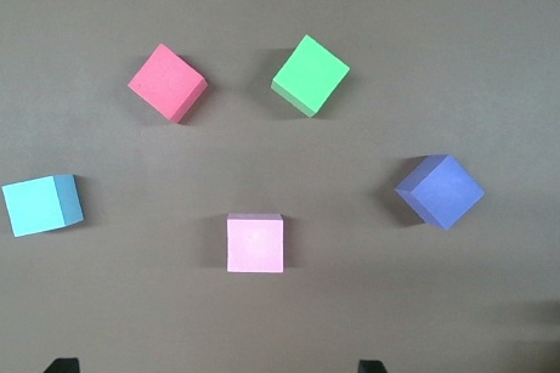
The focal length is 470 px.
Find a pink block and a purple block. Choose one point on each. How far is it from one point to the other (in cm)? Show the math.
Pink block: pixel (167, 82), depth ≈ 51.0 cm
Purple block: pixel (440, 188), depth ≈ 52.0 cm
Gap across the image ≈ 32.2 cm
Depth gap = 52.0 - 51.0 = 1.0 cm
Straight-line distance = √(gap across the image² + depth gap²) = √(32.2² + 1.0²) = 32.2 cm
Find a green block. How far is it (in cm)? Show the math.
Pixel: (310, 75)
Edge pixels: (288, 61), (330, 93)
Size in pixels = √((330 - 288)² + (93 - 61)²) = 53 px
Real size ≈ 5.6 cm
Distance from the camera = focal length × real size / size in pixels = 470 × 5.6 / 53 = 49.7 cm
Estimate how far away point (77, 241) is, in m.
0.588
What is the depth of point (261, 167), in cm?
57.8
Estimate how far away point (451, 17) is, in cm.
55.7
